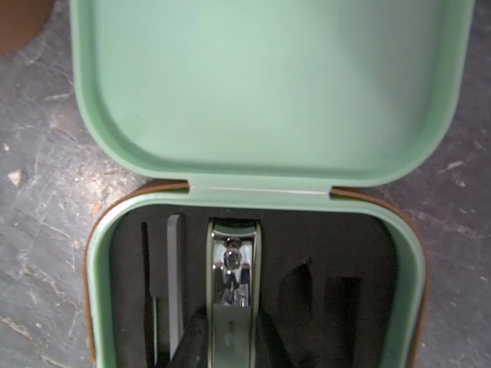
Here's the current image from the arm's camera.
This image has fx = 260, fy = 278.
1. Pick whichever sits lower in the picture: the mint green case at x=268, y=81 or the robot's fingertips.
The robot's fingertips
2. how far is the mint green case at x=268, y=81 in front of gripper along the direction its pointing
Approximately 2.1 cm
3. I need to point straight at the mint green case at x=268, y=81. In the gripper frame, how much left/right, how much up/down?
1.0 cm right, then 7.9 cm up
